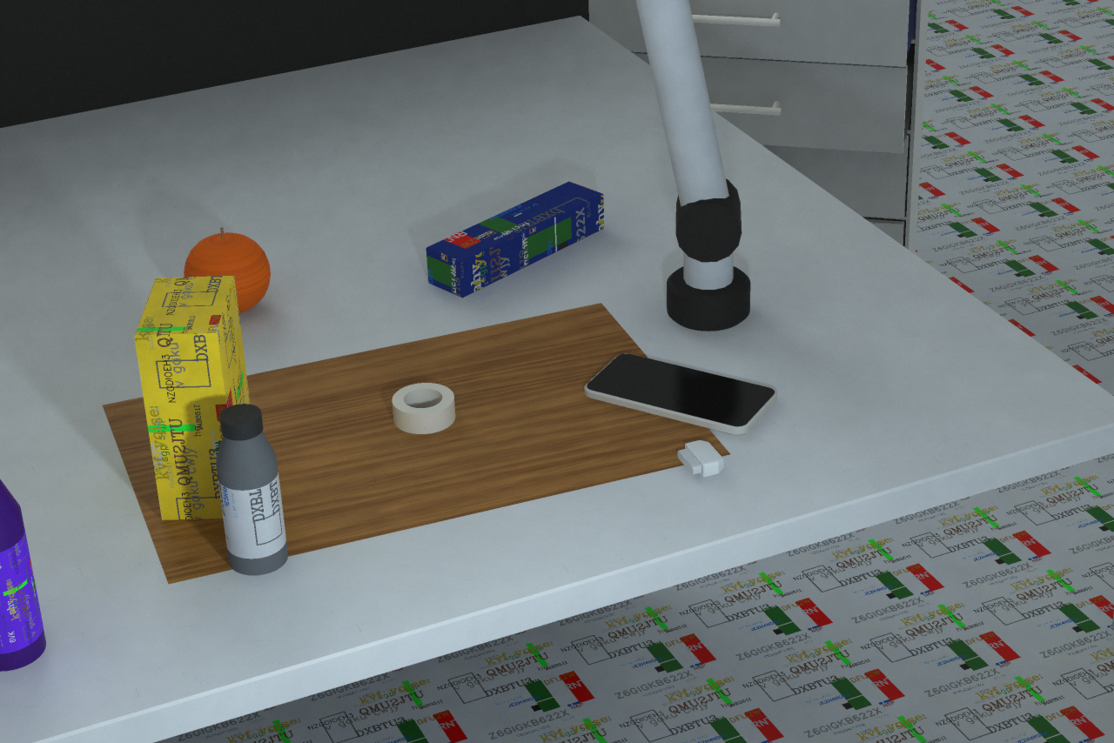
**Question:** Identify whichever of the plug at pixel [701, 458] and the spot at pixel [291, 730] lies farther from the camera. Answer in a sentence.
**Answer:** As for the plug at pixel [701, 458] and the spot at pixel [291, 730], the farther away is the spot at pixel [291, 730].

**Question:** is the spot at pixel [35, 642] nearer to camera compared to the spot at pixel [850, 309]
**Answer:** yes

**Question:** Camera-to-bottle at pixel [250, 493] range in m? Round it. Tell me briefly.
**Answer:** The depth of the bottle at pixel [250, 493] is 1.5 m.

